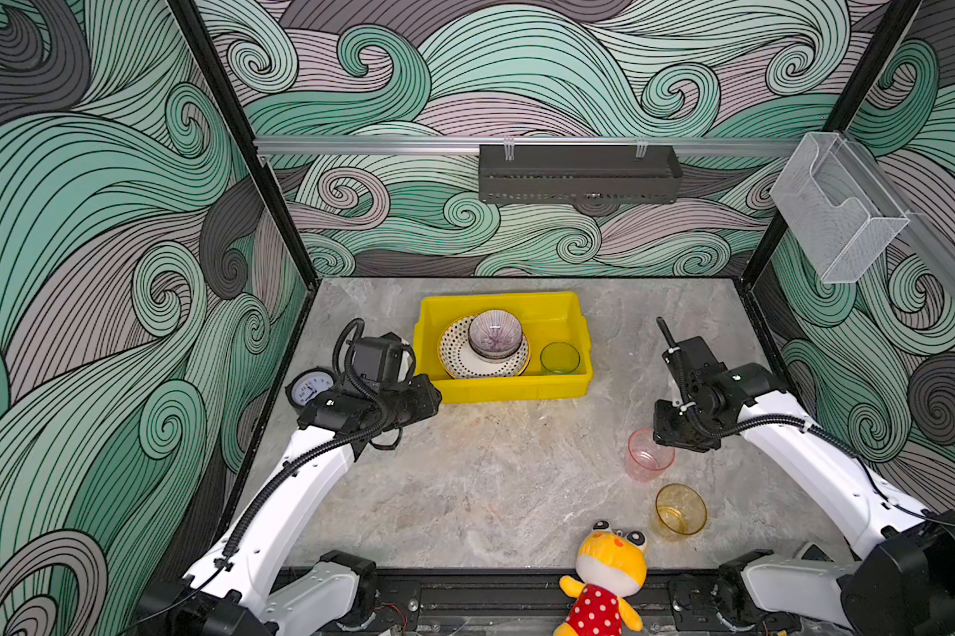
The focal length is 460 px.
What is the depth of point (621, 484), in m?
0.885
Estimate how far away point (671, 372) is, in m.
0.684
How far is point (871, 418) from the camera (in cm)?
86.7
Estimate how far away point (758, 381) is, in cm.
56.9
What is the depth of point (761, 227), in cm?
114.2
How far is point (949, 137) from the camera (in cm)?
71.1
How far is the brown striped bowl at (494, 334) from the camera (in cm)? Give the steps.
Physical size: about 11.9 cm
Opposite edges: (467, 334), (522, 334)
Apparent size = 522 - 467 = 55 px
Distance from the camera = focal length * physical size / apparent size = 460 * 11.9 / 55 = 99.5 cm
